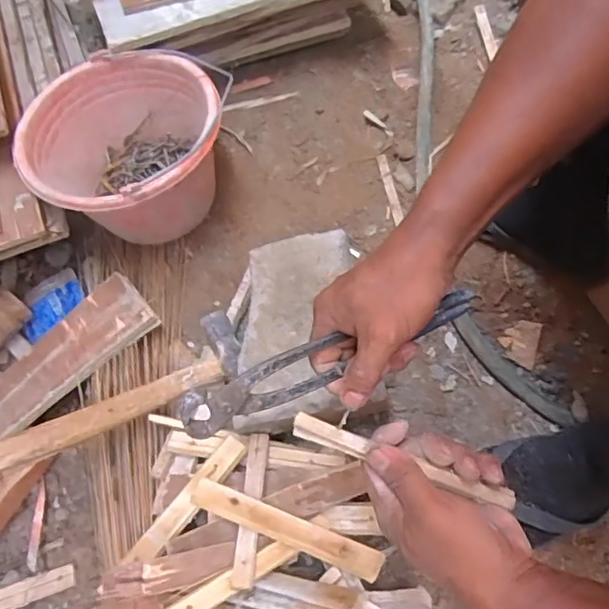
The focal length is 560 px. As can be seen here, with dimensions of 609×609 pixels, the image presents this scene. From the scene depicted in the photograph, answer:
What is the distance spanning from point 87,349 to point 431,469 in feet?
1.579

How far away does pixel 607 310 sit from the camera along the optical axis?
2.323 feet

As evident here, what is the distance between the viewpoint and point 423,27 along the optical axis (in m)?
0.953

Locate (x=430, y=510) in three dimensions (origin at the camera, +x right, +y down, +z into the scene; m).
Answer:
(0.077, 0.124, 0.341)

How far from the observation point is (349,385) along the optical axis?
382mm

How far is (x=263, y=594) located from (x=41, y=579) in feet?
0.911

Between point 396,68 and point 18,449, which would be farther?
point 396,68

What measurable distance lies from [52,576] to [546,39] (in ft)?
2.328

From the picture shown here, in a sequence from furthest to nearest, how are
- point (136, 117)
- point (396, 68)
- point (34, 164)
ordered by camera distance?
point (396, 68)
point (136, 117)
point (34, 164)

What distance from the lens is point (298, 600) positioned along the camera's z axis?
1.700ft

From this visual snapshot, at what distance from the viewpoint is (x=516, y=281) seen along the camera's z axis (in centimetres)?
75.2

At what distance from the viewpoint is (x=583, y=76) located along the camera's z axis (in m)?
0.333

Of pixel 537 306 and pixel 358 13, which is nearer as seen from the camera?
pixel 537 306

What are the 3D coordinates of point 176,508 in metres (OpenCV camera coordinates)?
(-0.134, 0.214, 0.612)

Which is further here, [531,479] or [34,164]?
[34,164]

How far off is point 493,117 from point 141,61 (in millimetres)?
560

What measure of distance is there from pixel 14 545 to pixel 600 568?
2.191ft

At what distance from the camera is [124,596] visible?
0.529 metres

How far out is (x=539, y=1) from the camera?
13.25 inches

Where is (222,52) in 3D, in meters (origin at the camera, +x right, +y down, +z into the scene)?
(-0.124, -0.386, 0.840)

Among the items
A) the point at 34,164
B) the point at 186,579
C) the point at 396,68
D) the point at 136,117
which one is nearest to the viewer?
the point at 186,579

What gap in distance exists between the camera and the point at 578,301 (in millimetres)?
721

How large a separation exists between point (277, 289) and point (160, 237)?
21.9 cm
